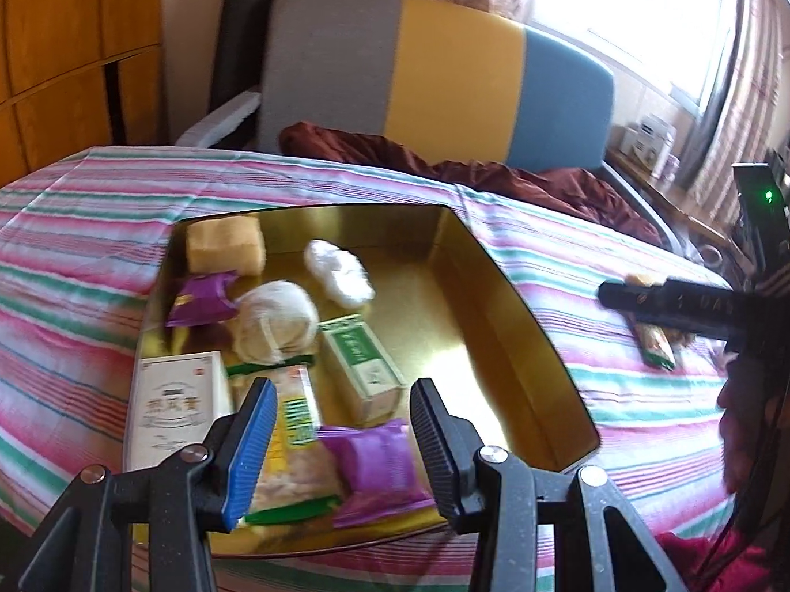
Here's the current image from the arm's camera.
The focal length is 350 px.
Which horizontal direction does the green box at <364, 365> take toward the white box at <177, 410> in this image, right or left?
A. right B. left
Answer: B.
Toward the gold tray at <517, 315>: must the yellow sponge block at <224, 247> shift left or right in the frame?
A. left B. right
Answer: B.
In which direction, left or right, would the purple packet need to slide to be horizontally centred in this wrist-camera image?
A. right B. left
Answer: A.
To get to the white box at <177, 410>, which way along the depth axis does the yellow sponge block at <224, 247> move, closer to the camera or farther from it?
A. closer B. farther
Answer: A.
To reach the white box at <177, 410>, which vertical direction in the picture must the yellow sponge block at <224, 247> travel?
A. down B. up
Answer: A.
